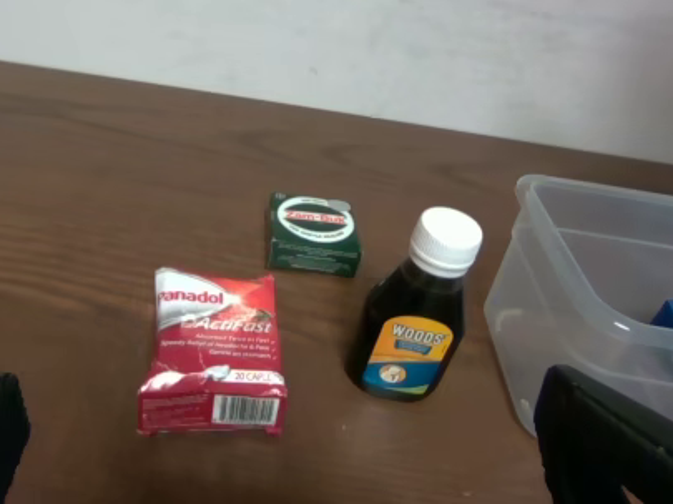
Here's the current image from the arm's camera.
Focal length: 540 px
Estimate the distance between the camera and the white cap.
0.239 meters
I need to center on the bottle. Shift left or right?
Right
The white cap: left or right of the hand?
Right
